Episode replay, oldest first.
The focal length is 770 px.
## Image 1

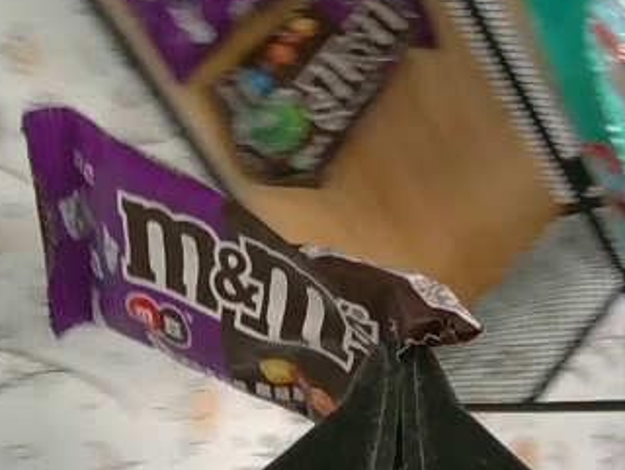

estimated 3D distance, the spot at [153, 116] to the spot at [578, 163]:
0.176 metres
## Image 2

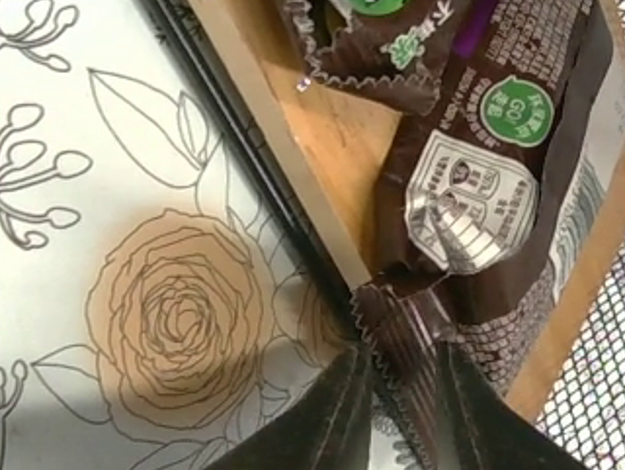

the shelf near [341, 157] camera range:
0.147 metres
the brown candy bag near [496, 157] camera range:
0.157 metres
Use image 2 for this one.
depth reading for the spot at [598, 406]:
0.266 metres
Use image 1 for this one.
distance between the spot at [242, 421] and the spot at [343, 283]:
0.170 metres
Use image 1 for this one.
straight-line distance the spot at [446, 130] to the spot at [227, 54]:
0.114 metres
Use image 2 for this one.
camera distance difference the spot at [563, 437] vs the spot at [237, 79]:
0.110 metres
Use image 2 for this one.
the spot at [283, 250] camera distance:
0.157 metres
